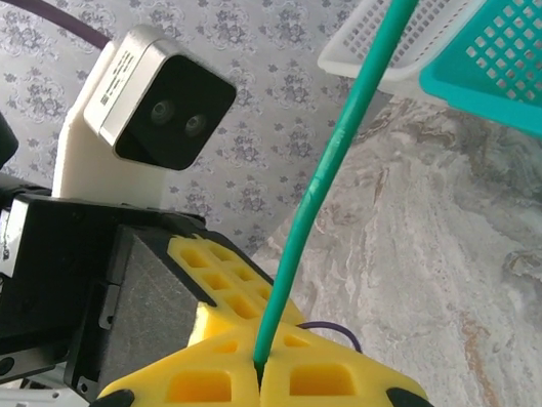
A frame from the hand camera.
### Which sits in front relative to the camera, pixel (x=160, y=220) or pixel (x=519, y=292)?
pixel (x=160, y=220)

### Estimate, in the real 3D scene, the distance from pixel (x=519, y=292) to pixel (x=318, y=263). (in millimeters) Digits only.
225

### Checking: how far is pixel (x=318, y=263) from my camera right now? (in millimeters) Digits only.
483

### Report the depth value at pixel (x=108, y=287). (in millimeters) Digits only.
132

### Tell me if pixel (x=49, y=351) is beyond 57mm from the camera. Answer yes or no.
Yes

